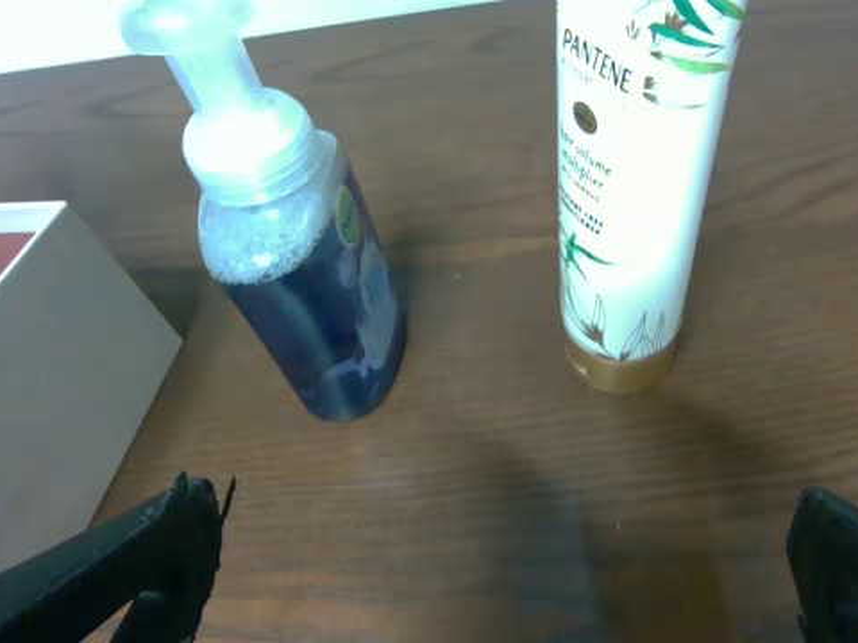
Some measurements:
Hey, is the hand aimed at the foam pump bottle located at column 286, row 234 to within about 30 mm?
No.
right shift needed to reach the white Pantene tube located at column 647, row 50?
Yes.
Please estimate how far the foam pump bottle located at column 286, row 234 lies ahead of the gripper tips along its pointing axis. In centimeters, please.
11.1 cm.
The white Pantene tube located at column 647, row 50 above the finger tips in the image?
Yes.
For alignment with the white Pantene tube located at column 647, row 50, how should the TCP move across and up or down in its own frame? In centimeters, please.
Right by 3.4 cm, up by 7.2 cm.
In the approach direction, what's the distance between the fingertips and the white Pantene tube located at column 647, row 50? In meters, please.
0.080 m.
